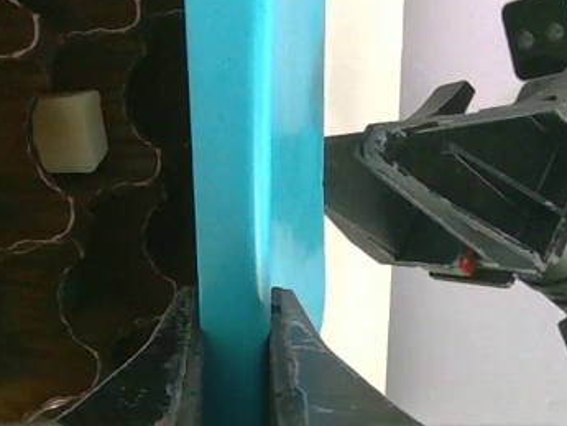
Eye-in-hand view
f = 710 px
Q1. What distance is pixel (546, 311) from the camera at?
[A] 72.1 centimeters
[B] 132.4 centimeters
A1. A

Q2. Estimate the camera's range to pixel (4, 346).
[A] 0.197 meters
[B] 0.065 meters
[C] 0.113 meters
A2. A

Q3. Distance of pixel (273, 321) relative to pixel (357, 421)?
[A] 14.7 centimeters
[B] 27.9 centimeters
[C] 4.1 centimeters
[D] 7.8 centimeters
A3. C

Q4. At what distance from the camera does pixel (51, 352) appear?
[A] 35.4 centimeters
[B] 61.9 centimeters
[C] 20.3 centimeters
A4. C

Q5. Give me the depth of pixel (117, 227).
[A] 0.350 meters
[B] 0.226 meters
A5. B

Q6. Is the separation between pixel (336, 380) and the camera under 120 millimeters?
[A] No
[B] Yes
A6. B

